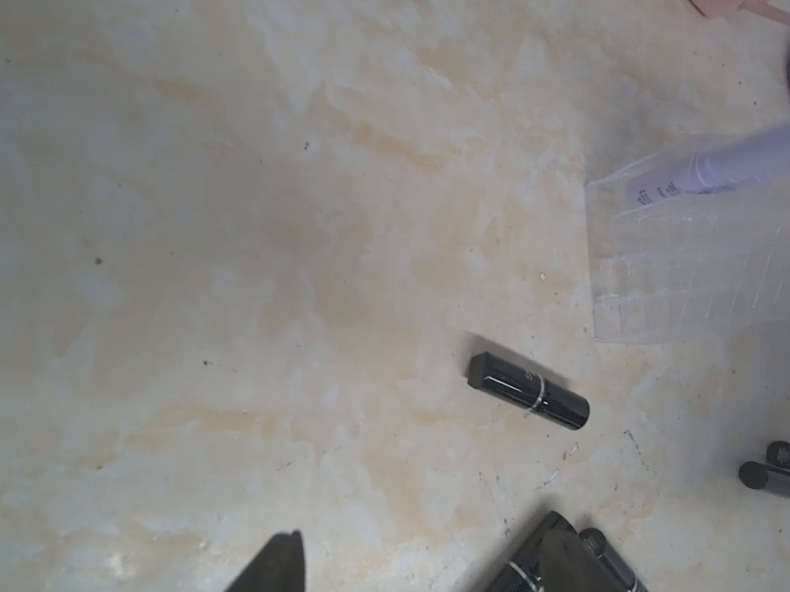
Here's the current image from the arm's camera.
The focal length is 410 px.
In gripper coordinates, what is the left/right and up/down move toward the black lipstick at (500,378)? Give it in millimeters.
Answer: Right by 46 mm; down by 34 mm.
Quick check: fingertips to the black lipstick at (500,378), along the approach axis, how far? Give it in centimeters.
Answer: 11.1 cm.
